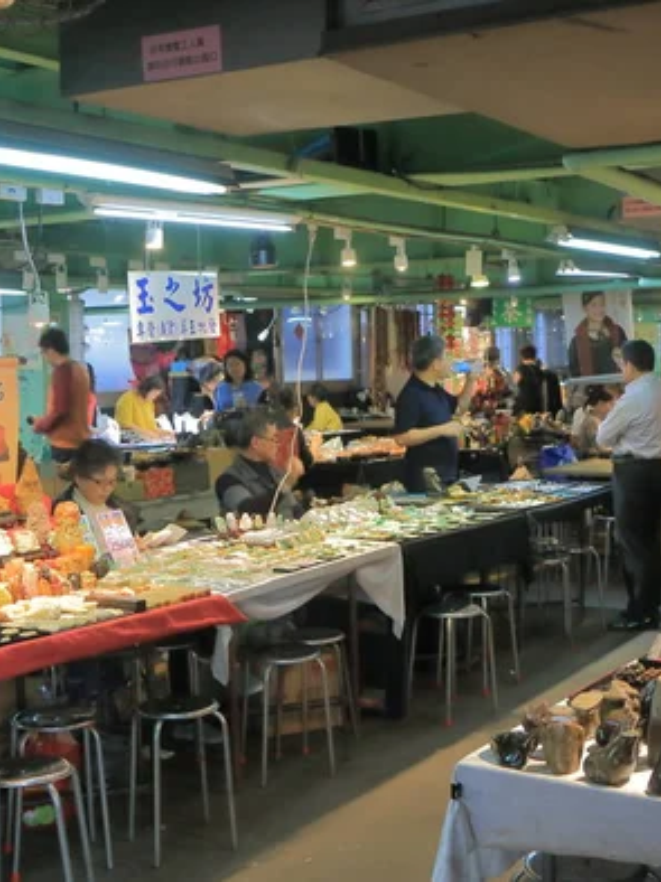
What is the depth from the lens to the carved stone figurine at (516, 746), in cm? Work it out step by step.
Opposite edges: (491, 746), (536, 746)
Physical size across the line of sight ≈ 11.2 cm
Size in the image = 536 - 491 = 45 px
Focal length ≈ 1210 px
Depth = focal length * physical size / size in the image = 1210 * 11.2 / 45 = 301.2 cm
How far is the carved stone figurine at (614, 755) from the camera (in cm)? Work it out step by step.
Opposite edges: (583, 758), (638, 758)
Physical size across the line of sight ≈ 12.5 cm
Size in the image = 638 - 583 = 55 px
Depth = focal length * physical size / size in the image = 1210 * 12.5 / 55 = 275.0 cm
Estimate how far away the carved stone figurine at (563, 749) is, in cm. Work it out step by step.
Opposite edges: (562, 715), (562, 775)
Physical size across the line of sight ≈ 14.3 cm
Size in the image = 775 - 715 = 60 px
Depth = focal length * physical size / size in the image = 1210 * 14.3 / 60 = 288.4 cm
